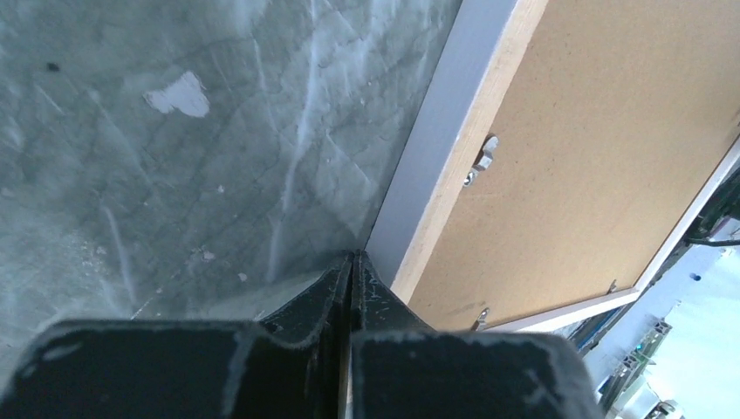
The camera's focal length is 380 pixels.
### Give me the direct distance from the spot at pixel (362, 74) to the spot at pixel (609, 207). I need it in m. Answer in JSON.
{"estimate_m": 0.233}

### Give an estimate of the distance between the spot at pixel (73, 300) and the spot at pixel (53, 388). I need it in m. Answer in JSON.
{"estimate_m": 0.088}

### From where the camera sits, does the spot at pixel (609, 207) lie nearer than the spot at pixel (362, 74)? Answer in JSON.
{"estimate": false}

### Is the spot at pixel (494, 72) at less than 0.07 metres from the camera? Answer in JSON.
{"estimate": false}

### In this picture, how far from the camera is the spot at pixel (73, 300)? I need it in m. Answer in JSON.
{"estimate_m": 0.099}

### Under 0.02 metres from the camera, the spot at pixel (53, 388)? Answer in JSON.
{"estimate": false}

### Say whether the spot at pixel (450, 36) is located less than 0.06 metres from the camera that shot this. Answer in JSON.
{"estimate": false}

